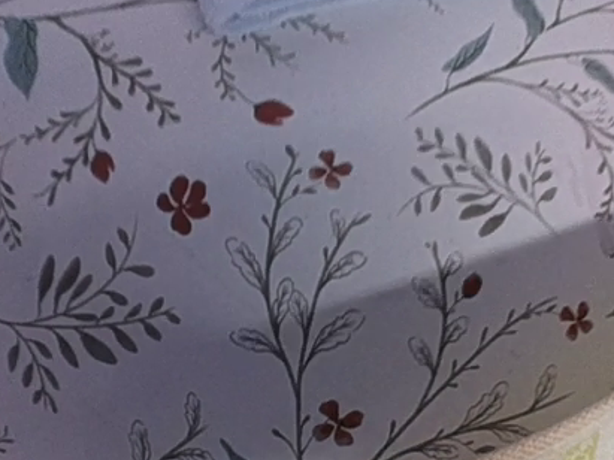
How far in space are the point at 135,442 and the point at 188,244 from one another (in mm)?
62

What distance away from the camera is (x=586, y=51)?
0.166m

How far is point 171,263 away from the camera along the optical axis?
0.148 m

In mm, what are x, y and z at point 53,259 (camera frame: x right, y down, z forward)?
(-81, 8, 148)

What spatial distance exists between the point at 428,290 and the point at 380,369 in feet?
0.090

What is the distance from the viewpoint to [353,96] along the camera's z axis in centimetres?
16.0

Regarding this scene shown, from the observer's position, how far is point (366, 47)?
0.537 ft

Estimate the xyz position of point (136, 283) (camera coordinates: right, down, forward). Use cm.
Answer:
(-5.1, 1.5, 14.7)

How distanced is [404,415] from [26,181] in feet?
0.466

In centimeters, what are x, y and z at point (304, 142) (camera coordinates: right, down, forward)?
(-0.1, -2.7, 15.6)

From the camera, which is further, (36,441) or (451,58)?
(451,58)

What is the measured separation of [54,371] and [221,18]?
11.9 cm

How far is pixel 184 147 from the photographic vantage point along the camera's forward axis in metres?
0.156

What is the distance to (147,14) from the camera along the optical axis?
0.166 metres

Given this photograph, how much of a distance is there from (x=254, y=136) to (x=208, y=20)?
0.041 m

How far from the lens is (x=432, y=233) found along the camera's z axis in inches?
5.94

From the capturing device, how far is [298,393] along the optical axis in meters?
0.141

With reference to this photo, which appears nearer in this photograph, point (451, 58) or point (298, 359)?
point (298, 359)

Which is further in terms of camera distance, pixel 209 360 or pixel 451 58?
pixel 451 58

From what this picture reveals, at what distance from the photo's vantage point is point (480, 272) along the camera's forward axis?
5.86 inches

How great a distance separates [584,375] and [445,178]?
0.259 feet
